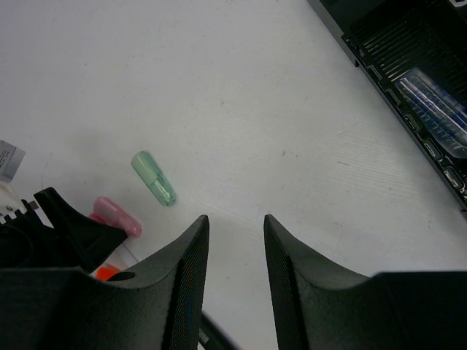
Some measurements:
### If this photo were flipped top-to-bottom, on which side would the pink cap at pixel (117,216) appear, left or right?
Left

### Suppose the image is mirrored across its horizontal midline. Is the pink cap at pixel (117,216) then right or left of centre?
Left

